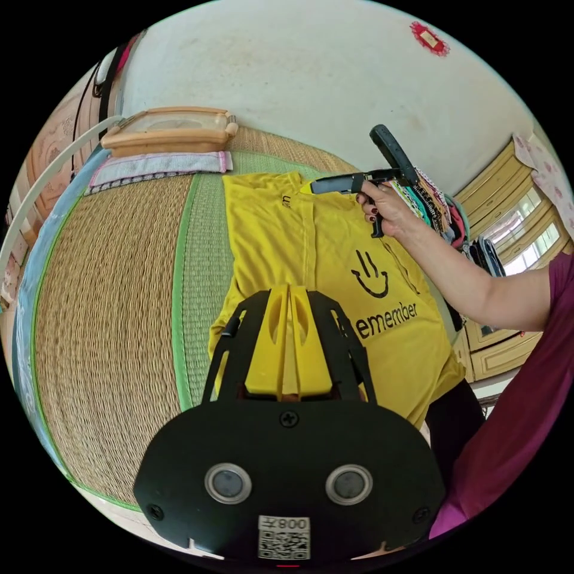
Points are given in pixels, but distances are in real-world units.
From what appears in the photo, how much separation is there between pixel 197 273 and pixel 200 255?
0.038m

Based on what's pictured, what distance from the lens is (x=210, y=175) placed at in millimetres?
375

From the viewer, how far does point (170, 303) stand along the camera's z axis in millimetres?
229

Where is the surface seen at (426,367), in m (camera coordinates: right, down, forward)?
(0.451, 0.246, 0.411)

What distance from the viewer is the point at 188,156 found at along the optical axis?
334 millimetres

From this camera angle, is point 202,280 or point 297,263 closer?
point 202,280

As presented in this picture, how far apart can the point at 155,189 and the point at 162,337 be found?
36.3 centimetres

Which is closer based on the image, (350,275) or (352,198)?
(350,275)

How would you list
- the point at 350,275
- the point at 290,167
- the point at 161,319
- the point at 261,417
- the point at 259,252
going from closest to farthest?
the point at 261,417 < the point at 161,319 < the point at 259,252 < the point at 350,275 < the point at 290,167

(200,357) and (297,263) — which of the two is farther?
(297,263)

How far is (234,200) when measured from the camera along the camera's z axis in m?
0.349

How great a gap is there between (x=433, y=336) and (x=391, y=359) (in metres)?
0.326

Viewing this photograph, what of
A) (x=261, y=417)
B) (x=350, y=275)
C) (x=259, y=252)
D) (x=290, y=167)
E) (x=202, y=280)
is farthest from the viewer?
(x=290, y=167)

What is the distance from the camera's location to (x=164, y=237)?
0.264 meters

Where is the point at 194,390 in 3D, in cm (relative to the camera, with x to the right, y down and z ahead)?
(-13.5, 13.7, 19.1)

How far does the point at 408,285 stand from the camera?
0.550 m

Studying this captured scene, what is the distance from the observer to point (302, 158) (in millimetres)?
656

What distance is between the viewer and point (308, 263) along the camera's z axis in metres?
0.366

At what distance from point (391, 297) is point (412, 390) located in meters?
0.287

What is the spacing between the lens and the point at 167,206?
0.288m

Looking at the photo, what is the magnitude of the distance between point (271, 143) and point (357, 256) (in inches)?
26.69

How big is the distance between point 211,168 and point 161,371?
48.9 centimetres

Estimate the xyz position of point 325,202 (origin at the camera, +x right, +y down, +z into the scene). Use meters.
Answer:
(0.124, -0.309, 0.526)
